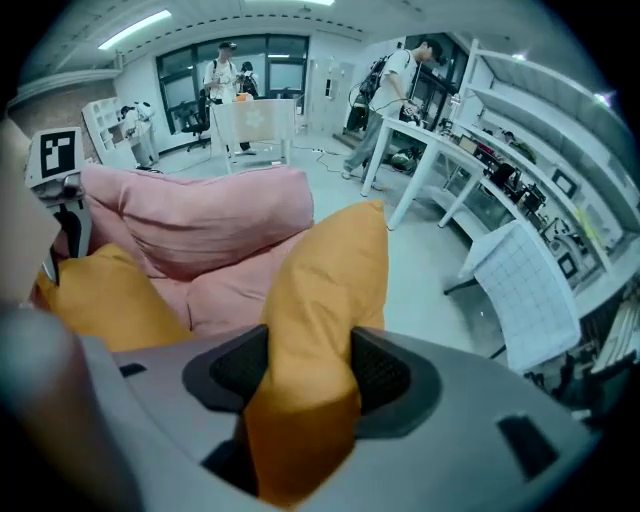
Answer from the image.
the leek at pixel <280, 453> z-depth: Not in view.
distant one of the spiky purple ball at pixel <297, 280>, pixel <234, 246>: Spiky purple ball not found.
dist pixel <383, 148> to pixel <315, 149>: 5.3 ft.
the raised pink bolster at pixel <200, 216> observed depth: 0.8 ft.
